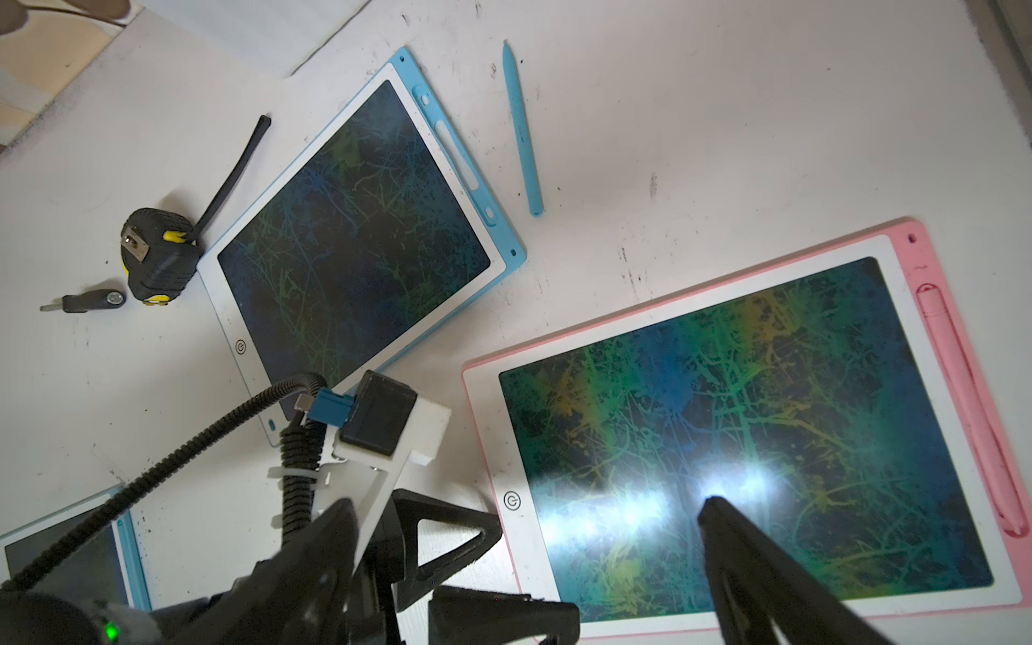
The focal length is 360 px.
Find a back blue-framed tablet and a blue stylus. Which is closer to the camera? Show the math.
Back blue-framed tablet: pixel (371, 243), depth ≈ 28.9 cm
Blue stylus: pixel (524, 149), depth ≈ 25.0 cm
Compare the depths: 25.0 < 28.9
Closer: blue stylus
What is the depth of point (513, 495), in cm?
25.5
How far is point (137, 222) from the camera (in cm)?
33.1
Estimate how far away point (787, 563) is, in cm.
7.4
